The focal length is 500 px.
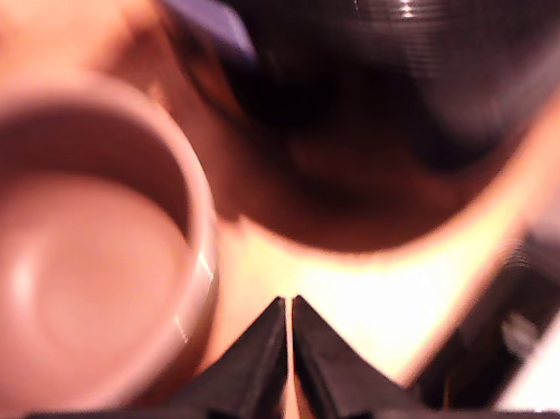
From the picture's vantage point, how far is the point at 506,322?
31.3cm

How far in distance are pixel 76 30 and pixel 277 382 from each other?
0.383m

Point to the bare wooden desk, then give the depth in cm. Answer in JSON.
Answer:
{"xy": [376, 302], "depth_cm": 32.2}

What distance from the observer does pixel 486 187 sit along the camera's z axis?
345 millimetres

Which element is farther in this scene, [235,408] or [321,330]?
[321,330]

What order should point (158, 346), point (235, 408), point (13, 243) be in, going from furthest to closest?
point (13, 243) > point (158, 346) > point (235, 408)

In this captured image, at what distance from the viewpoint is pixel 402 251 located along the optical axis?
13.12 inches

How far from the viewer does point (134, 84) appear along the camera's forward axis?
38.4cm

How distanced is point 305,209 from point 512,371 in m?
0.157

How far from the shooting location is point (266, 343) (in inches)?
4.10

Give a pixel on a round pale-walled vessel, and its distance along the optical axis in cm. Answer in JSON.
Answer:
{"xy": [50, 264], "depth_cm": 31.9}

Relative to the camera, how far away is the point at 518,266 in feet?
1.069

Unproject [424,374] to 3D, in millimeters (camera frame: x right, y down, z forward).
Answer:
(84, 97, 303)

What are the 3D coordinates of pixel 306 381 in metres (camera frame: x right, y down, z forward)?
(0.005, 0.034, 0.101)

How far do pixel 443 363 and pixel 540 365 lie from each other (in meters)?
0.055

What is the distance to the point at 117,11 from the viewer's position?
409 mm

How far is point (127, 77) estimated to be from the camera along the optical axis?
386mm

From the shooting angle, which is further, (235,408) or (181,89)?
(181,89)

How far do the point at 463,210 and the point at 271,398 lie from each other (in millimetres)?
273
